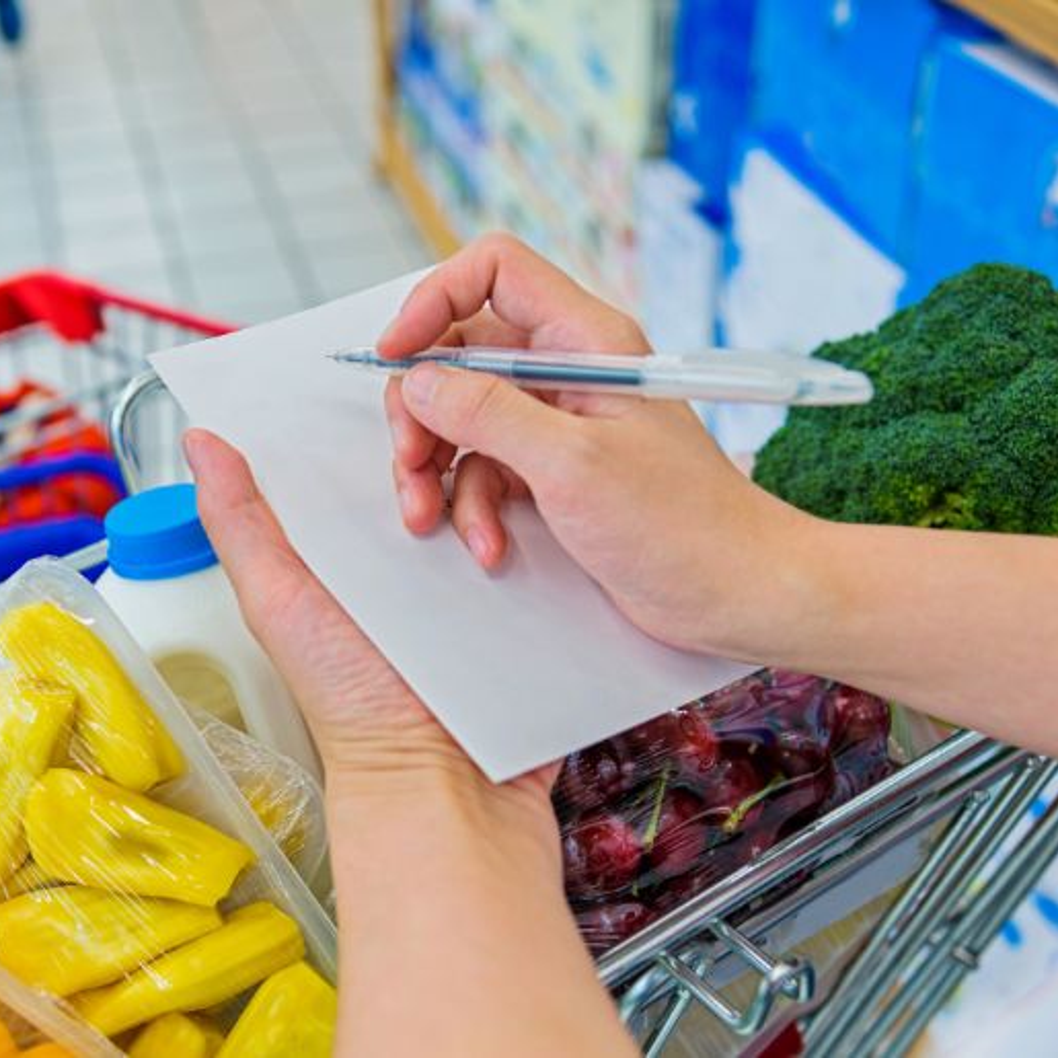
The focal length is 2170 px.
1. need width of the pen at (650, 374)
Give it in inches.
0.4 inches
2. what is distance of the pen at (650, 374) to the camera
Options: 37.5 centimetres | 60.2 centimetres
60.2 centimetres
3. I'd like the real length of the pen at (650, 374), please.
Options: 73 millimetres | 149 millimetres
149 millimetres
